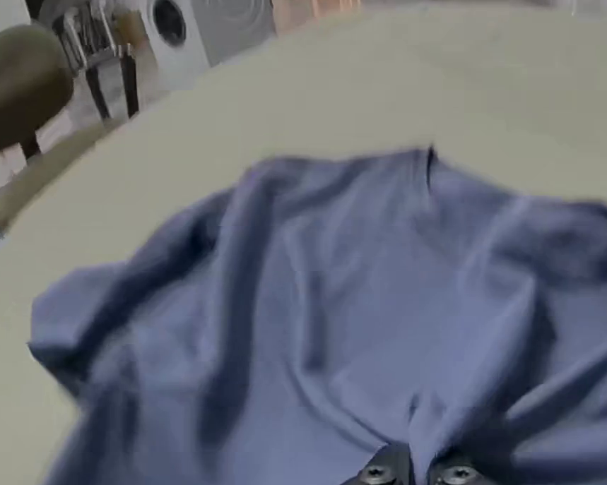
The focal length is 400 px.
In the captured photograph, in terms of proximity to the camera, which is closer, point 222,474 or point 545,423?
point 545,423

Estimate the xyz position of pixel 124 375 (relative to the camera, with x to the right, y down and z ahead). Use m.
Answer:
(-0.097, 0.065, 0.194)

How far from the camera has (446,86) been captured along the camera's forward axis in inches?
15.34

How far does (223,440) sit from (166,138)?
418mm

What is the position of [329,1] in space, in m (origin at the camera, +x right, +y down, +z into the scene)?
(0.151, -3.018, 4.544)

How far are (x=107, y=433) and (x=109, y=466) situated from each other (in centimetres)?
1.6

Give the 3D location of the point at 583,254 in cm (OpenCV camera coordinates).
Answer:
(13.1, 0.4, 15.8)

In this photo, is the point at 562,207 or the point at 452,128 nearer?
the point at 562,207

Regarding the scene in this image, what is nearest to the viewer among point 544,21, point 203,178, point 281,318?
point 281,318

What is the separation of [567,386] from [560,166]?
0.628 ft

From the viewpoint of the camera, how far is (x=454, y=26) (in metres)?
0.595

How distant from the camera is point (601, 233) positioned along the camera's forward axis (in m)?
0.156

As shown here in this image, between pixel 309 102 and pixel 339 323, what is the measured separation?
1.046 ft

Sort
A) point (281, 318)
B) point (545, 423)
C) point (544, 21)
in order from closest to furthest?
point (545, 423)
point (281, 318)
point (544, 21)

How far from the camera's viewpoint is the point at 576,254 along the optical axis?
6.26 inches

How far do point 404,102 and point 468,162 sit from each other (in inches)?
5.30

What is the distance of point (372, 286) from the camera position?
0.642 feet

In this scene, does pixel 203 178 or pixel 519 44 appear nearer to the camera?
pixel 203 178

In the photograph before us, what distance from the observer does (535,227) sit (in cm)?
16.8

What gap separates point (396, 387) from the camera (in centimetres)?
15.3

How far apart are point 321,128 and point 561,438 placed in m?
0.331

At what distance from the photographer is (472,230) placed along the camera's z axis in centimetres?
19.5

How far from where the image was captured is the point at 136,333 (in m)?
0.216
